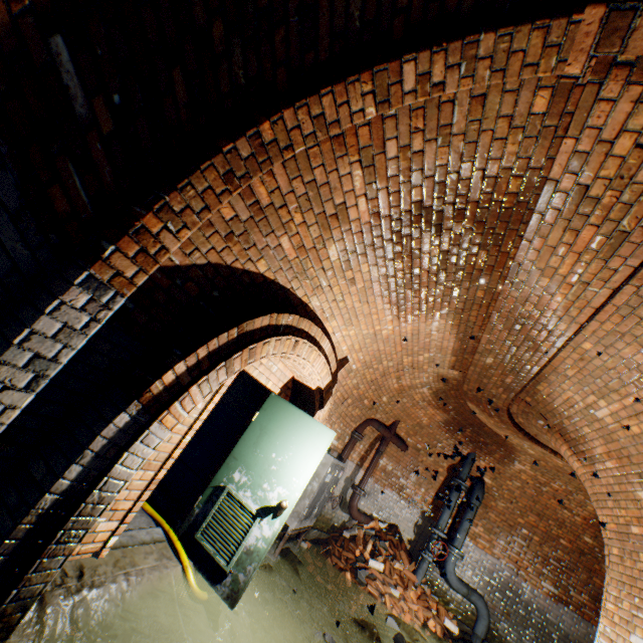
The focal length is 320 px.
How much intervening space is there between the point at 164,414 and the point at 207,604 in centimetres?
283

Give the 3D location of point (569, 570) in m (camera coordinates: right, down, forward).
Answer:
(6.01, 6.03, 7.80)

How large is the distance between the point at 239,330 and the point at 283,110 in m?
1.58

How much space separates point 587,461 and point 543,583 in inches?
216

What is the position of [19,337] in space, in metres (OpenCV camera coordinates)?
(-1.40, 0.07, 1.50)

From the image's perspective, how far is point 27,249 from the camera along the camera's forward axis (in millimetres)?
1562

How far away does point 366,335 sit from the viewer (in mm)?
4758

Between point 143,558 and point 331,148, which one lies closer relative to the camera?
point 331,148

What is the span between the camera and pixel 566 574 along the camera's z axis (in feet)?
25.6

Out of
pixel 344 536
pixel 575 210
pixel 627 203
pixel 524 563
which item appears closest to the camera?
pixel 627 203

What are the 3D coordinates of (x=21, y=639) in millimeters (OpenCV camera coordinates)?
(-1887, 2001, 2023)

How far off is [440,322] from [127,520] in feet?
14.2

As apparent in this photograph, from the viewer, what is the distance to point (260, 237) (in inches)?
102

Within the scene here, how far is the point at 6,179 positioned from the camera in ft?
4.62

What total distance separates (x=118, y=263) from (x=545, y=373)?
5.19 meters

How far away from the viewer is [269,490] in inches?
153

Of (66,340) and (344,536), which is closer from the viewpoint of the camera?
(66,340)

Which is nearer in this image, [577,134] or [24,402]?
[24,402]

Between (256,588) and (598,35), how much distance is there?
6338 millimetres

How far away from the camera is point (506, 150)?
2.32m

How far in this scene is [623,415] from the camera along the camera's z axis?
3.71 meters

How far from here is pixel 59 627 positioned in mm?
2238

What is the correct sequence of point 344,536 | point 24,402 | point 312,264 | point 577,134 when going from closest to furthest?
point 24,402 → point 577,134 → point 312,264 → point 344,536
